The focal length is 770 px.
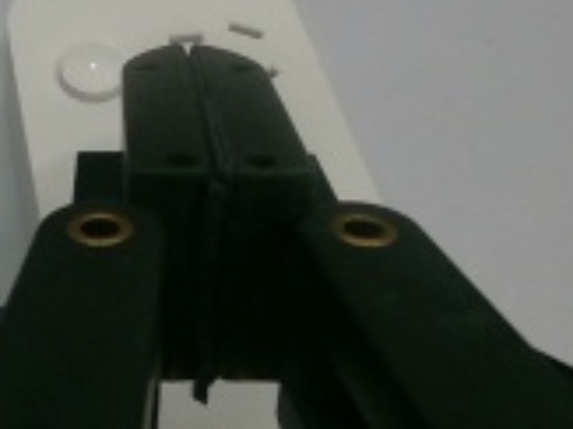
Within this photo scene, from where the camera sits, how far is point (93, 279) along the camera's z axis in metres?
0.07

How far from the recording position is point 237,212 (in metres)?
0.08

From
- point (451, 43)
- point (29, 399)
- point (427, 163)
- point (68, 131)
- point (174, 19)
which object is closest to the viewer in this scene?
point (29, 399)

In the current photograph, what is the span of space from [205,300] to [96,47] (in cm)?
9.3

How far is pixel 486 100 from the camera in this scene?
22.7 centimetres

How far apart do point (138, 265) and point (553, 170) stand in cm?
17.1

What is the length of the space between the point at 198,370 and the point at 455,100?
6.17 inches

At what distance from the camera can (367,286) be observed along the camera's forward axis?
0.07 m

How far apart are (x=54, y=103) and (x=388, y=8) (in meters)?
0.12

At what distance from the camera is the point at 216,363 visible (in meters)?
0.09

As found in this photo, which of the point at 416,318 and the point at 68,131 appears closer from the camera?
the point at 416,318

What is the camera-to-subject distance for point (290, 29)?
6.95 inches

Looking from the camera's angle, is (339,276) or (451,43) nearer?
(339,276)

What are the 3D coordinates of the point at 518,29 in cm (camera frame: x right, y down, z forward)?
(6.8, -5.6, 24.4)

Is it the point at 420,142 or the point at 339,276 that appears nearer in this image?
the point at 339,276

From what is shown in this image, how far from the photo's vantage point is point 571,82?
23.8 cm

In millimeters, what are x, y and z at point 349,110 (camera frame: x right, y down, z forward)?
(16, -28, 214)

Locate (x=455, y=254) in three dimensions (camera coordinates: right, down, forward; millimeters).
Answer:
(40, 9, 199)

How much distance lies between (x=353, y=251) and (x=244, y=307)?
16mm

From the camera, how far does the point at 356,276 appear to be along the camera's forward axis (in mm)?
74

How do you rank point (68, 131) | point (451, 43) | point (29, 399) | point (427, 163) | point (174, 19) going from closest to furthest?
1. point (29, 399)
2. point (68, 131)
3. point (174, 19)
4. point (427, 163)
5. point (451, 43)

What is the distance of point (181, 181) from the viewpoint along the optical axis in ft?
0.27
